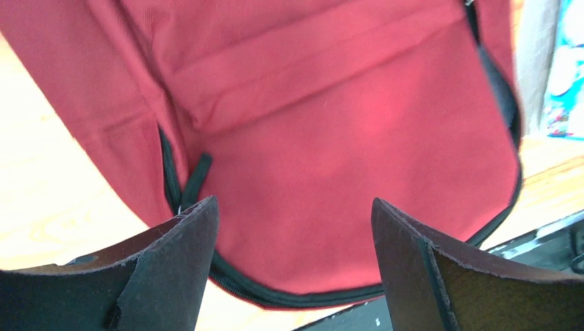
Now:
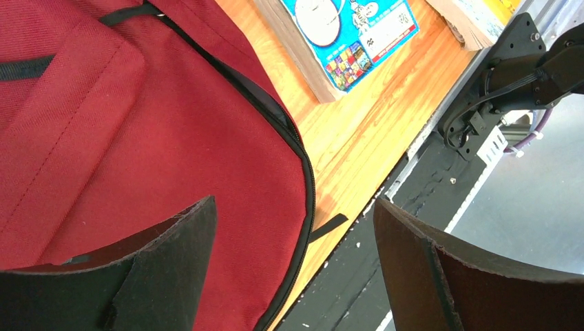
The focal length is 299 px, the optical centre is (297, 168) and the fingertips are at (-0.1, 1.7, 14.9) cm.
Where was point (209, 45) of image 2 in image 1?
[488, 42]
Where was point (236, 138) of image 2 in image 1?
[468, 117]
